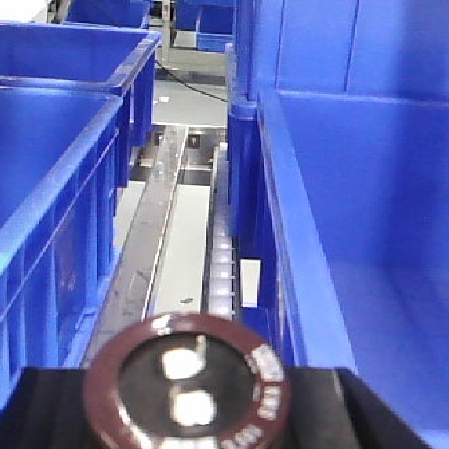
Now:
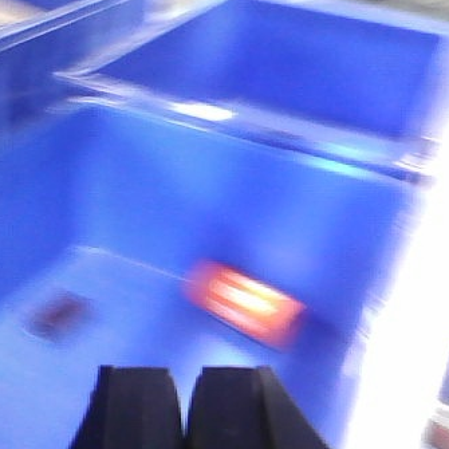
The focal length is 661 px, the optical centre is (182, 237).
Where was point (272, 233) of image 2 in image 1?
[4, 163]
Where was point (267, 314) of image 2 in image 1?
hidden
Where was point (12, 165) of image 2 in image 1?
out of view
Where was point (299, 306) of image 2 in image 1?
hidden
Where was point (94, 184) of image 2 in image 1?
out of view
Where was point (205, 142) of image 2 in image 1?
out of view
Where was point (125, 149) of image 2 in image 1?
out of view
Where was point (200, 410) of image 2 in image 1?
on the gripper
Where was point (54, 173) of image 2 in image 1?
out of view
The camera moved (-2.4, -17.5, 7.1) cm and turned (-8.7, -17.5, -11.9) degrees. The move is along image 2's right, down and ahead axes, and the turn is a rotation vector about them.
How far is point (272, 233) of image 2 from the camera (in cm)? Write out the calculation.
Match in image 1: (4, 163)
Lens distortion: small
With the camera's turn undone = (4, 163) rotated by (8.7, 17.5, 11.9) degrees = (236, 48)
Parallax in y = 48 - 233 = -185 px
Pixels from centre = 48 - 237 = -189 px
Depth = (focal length * move down - pixels from centre * move ahead) / parallax = (661 * (-17.5) - (-189) * 7.1) / (-185) = (-11567.5 - (-1341.9)) / (-185) = -10225.6 / (-185) = 55.3 cm
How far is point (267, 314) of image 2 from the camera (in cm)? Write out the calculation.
Match in image 1: hidden, so can't triangulate
Depth by eye ≈ 55.8 cm
